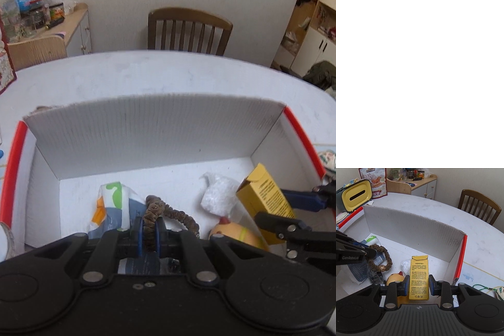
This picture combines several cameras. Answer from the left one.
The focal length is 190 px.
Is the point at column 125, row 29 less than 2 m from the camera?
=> Yes.
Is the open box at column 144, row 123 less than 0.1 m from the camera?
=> No.
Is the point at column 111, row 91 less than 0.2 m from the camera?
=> No.
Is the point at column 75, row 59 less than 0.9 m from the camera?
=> Yes.
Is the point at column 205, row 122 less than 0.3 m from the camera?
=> Yes.
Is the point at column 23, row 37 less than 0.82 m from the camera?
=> Yes.
